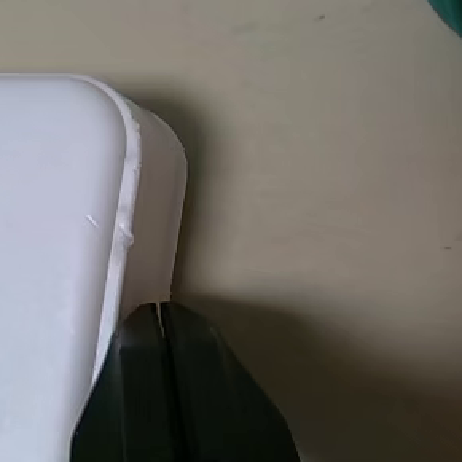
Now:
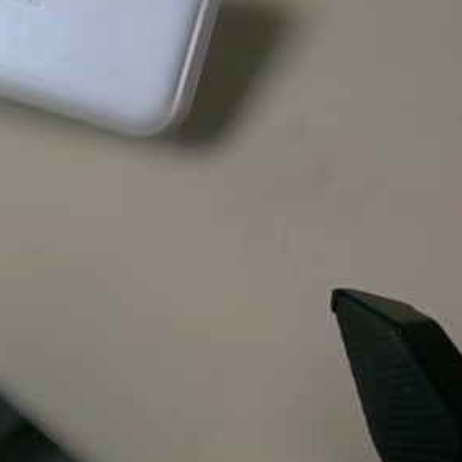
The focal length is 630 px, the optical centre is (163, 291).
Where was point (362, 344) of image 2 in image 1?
on the gripper
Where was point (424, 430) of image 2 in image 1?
on the gripper
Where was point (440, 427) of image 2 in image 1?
on the gripper
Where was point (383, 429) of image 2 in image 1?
on the gripper
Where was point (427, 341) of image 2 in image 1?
on the gripper
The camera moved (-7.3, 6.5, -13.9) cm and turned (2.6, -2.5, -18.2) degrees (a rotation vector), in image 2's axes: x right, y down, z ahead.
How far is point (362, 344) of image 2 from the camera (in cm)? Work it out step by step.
Same point in image 1: it moves with the camera, so can't triangulate
Depth by eye: about 11.9 cm
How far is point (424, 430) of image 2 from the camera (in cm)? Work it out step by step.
Same point in image 1: it moves with the camera, so can't triangulate
Depth by eye: about 9.4 cm
